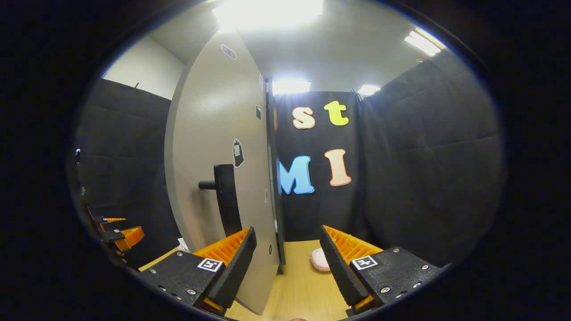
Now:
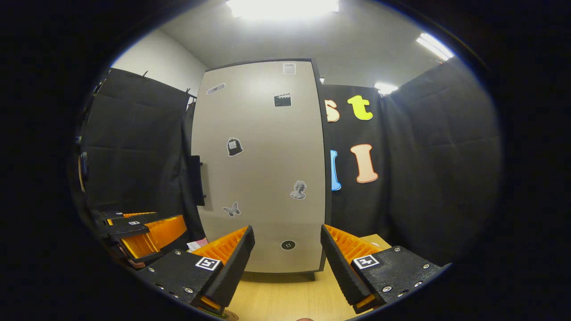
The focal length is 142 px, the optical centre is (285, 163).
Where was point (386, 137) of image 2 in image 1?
[362, 141]
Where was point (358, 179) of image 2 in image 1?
[332, 182]
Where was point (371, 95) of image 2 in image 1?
[349, 99]
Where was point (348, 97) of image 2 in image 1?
[325, 103]
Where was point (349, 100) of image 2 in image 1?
[325, 107]
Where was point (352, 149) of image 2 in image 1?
[326, 154]
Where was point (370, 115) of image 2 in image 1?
[346, 120]
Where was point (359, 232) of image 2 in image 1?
hidden
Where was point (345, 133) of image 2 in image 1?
[320, 139]
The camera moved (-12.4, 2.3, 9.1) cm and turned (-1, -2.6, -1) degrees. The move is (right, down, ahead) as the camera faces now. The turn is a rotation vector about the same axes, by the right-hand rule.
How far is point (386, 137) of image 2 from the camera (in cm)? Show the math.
Match in image 1: (362, 141)
Lens distortion: too large to triangulate
Depth ≈ 87.3 cm
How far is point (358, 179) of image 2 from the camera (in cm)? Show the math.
Match in image 1: (332, 182)
Lens distortion: too large to triangulate
Depth ≈ 84.0 cm
